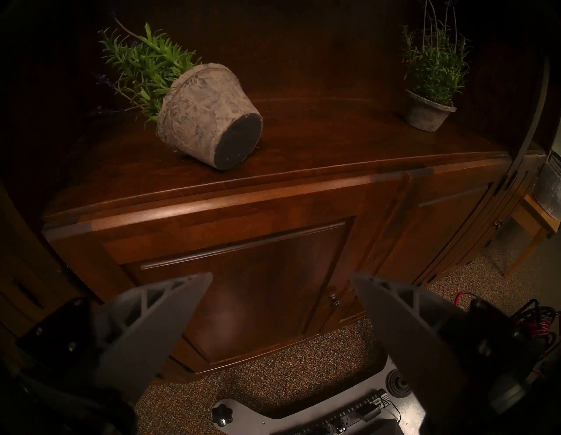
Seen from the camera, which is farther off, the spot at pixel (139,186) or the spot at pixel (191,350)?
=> The spot at pixel (191,350) lies farther out.
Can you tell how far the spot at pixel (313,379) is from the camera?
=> Close to 69.3 centimetres.
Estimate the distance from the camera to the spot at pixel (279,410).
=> Roughly 61.6 centimetres.
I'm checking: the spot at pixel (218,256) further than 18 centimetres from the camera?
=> Yes.
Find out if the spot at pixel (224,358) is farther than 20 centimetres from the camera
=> Yes.
